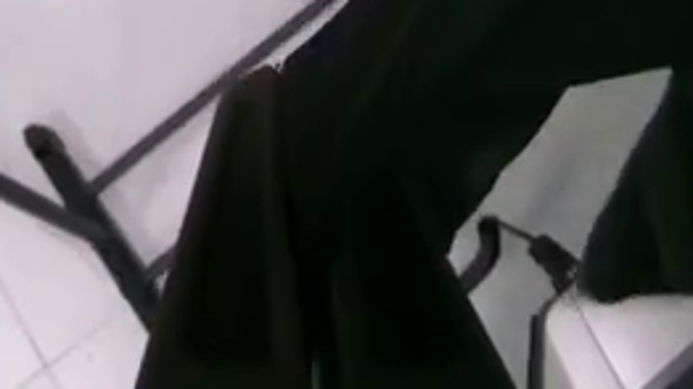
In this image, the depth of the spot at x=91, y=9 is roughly 113.1 cm.
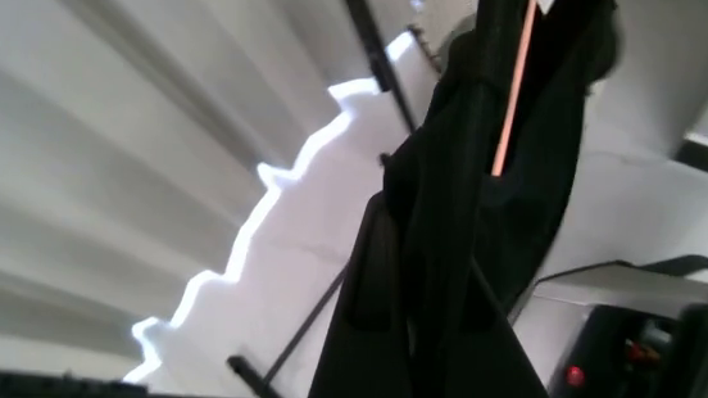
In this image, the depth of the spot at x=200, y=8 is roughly 89.3 cm.
